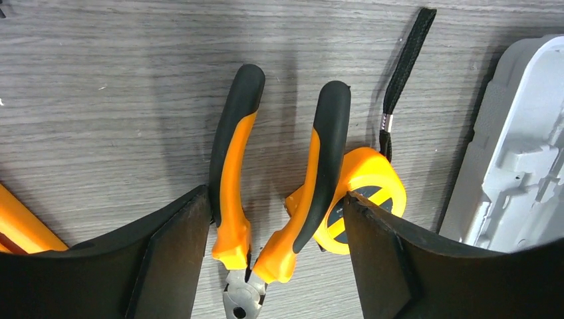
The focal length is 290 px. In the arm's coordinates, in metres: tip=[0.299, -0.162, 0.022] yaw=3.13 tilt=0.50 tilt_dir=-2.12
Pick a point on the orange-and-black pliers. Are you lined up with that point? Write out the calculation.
Orange-and-black pliers: at (275, 265)
Where the gripper would land: (270, 184)
Error right in the image ≈ -0.007 m
Error up in the image ≈ -0.027 m
Image right, in the arm's axes = (cos(yaw), sin(yaw)) = (cos(3.13), sin(3.13)) = (-1.000, 0.012)
Image up, in the arm's axes = (-sin(yaw), cos(yaw)) = (-0.012, -1.000)
Move = error right × image right + error up × image up = -0.007 × (-1.000, 0.012) + (-0.027) × (-0.012, -1.000) = (0.007, 0.027) m
Goal = tip + move = (0.299, -0.162) + (0.007, 0.027) = (0.306, -0.135) m
Length of the move = √(0.007² + 0.027²) = 0.028 m
Lined up (within 0.02 m)? 0.028 ≥ 0.02, so no
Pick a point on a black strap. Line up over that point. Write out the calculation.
Black strap: at (422, 26)
Where the gripper would land: (270, 184)
Error right in the image ≈ 0.072 m
Error up in the image ≈ 0.080 m
Image right, in the arm's axes = (cos(yaw), sin(yaw)) = (cos(3.13), sin(3.13)) = (-1.000, 0.012)
Image up, in the arm's axes = (-sin(yaw), cos(yaw)) = (-0.012, -1.000)
Move = error right × image right + error up × image up = 0.072 × (-1.000, 0.012) + 0.080 × (-0.012, -1.000) = (-0.073, -0.079) m
Goal = tip + move = (0.299, -0.162) + (-0.073, -0.079) = (0.226, -0.241) m
Length of the move = √((-0.073)² + (-0.079)²) = 0.108 m
Lined up before the move (within 0.02 m)? 0.108 ≥ 0.02, so no
